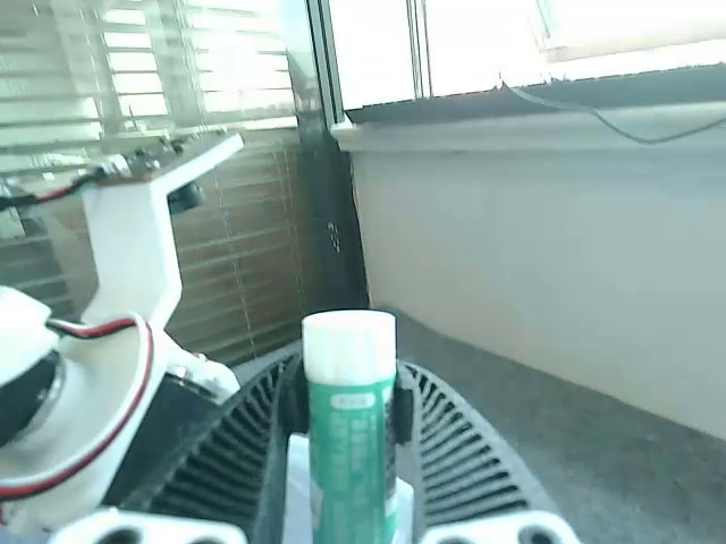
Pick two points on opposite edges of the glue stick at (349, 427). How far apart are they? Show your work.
Physical size ≈ 1.8 cm
Edges: (309, 427), (391, 427)
Size in the image = 391 − 309 = 82 px
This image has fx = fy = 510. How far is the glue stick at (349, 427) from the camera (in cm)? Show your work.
Depth = focal length × physical size / size in the image = 510 × 1.8 / 82 = 11.2 cm
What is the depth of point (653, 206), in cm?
42.9
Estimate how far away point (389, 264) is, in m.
0.751
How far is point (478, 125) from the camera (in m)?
0.523
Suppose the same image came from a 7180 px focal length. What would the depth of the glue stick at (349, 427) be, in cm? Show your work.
Depth = focal length × physical size / size in the image = 7180 × 1.8 / 82 = 157.6 cm
